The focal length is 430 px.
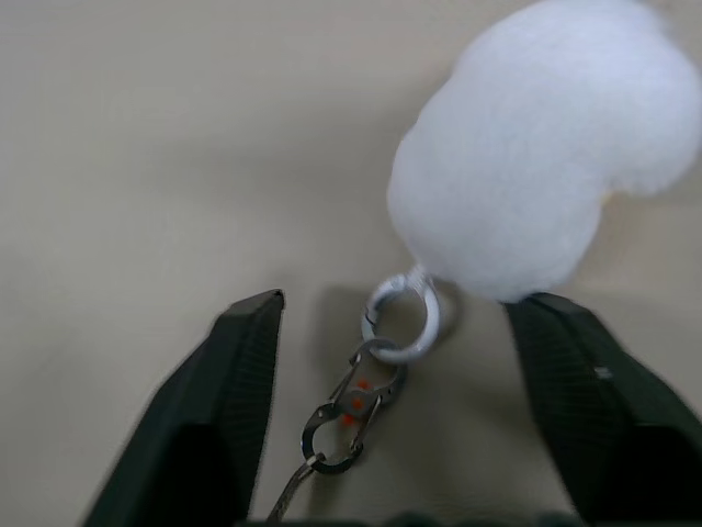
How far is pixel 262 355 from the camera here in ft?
0.27

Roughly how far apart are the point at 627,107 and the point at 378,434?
0.291 ft

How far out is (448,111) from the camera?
0.09 meters

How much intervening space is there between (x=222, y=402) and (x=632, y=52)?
10.3 centimetres

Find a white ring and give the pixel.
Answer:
(381, 311)

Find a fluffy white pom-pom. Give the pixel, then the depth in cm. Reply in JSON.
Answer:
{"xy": [538, 154], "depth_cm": 8.2}

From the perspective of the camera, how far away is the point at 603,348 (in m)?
0.07

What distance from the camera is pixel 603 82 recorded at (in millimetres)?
86

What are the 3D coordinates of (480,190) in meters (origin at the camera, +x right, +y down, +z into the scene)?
(0.027, -0.015, 0.087)

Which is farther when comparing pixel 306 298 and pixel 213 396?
pixel 306 298

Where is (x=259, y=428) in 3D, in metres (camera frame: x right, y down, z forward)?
(-0.016, 0.030, 0.079)

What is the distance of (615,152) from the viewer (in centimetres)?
8.8

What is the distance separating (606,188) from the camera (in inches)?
3.54

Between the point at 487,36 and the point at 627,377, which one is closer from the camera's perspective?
the point at 627,377

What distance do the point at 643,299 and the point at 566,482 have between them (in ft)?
0.15

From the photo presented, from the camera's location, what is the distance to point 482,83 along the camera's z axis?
85 millimetres

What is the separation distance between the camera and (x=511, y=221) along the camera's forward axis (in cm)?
8.6

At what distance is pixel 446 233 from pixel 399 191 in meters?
0.01

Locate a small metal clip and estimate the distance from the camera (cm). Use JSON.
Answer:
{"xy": [346, 417], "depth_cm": 10.5}
